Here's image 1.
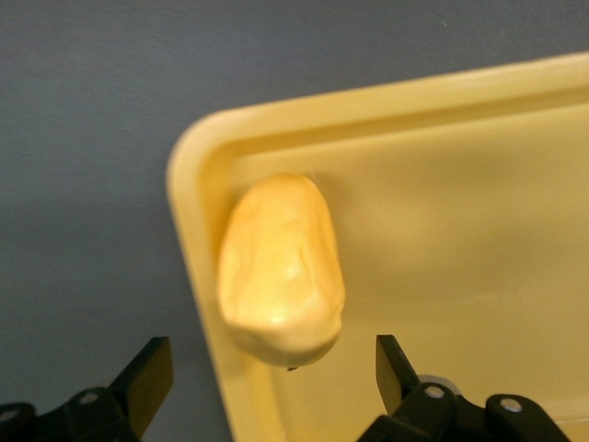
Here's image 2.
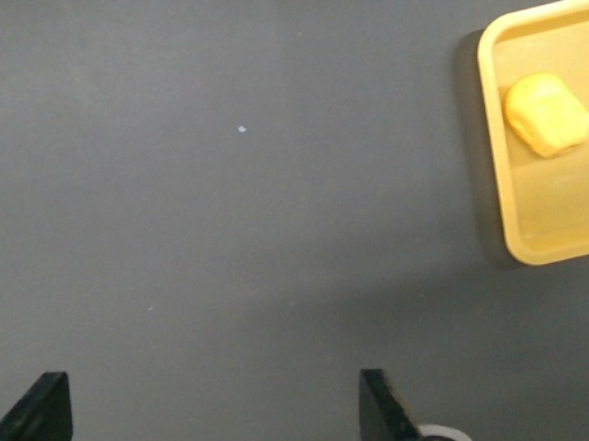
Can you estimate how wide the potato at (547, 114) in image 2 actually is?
About 8.4 cm
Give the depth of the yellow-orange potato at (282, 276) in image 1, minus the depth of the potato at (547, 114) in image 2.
-32.6 cm
